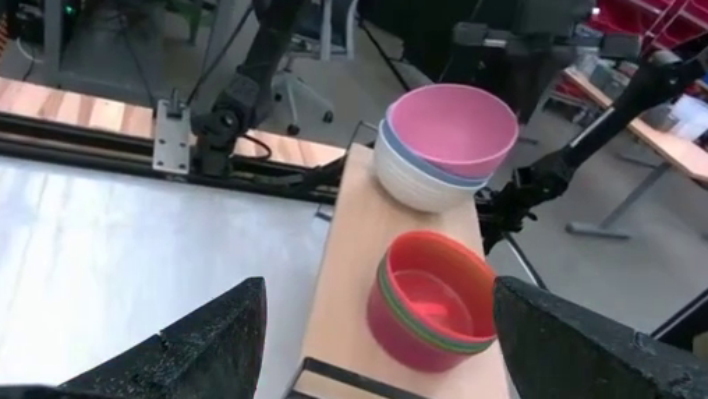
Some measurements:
**Question:** Looking at this photo, what's the depth of the pink bowl at x=453, y=124? No need to be exact.
**Answer:** Its depth is about 21 in.

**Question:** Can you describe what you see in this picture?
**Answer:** Two stacks of colourful bowls sit on a narrow wooden board beside a pale work surface, with black robot arms, a wheeled chair and a desk in the background.

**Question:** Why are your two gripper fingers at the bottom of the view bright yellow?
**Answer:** They're black, not yellow.

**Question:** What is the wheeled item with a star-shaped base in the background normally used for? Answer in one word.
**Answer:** Sitting

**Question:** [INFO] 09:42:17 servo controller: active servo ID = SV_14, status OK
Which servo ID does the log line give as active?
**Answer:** SV_14

